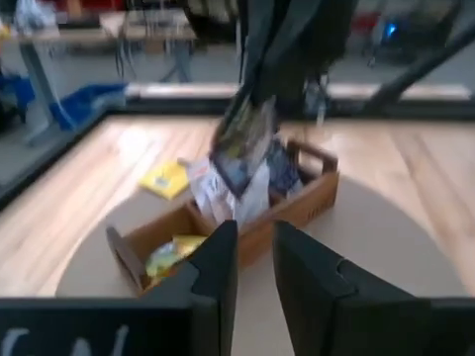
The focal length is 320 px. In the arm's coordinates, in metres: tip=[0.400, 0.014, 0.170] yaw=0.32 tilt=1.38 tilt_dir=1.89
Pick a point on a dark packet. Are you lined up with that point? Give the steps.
Dark packet: at (242, 134)
Going straight down, the gripper lands: below the image
Gap right in the image: about -0.001 m
Gap up in the image: about 0.093 m
Image right, in the arm's axes = (cos(yaw), sin(yaw)) = (cos(0.32), sin(0.32)) = (0.949, 0.315)
Image up, in the arm's axes = (-sin(yaw), cos(yaw)) = (-0.315, 0.949)
Move = gap right * image right + gap up * image up = -0.001 * (0.949, 0.315) + 0.093 * (-0.315, 0.949) = (-0.030, 0.088) m
New position = tip + move = (0.400, 0.014) + (-0.030, 0.088) = (0.370, 0.102) m
Length of the move = sqrt((-0.030)^2 + 0.088^2) = 0.093 m
Lined up (within 0.02 m)? 0.093 >= 0.02, so no
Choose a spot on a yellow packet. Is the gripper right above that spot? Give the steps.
Yellow packet: at (166, 181)
Going straight down, the gripper lands: below the image
Gap right in the image: about -0.100 m
Gap up in the image: about 0.293 m
Image right, in the arm's axes = (cos(yaw), sin(yaw)) = (cos(0.32), sin(0.32)) = (0.949, 0.315)
Image up, in the arm's axes = (-sin(yaw), cos(yaw)) = (-0.315, 0.949)
Move = gap right * image right + gap up * image up = -0.100 * (0.949, 0.315) + 0.293 * (-0.315, 0.949) = (-0.187, 0.247) m
New position = tip + move = (0.400, 0.014) + (-0.187, 0.247) = (0.213, 0.261) m
Length of the move = sqrt((-0.187)^2 + 0.247^2) = 0.310 m
Lined up (within 0.02 m)? 0.310 >= 0.02, so no
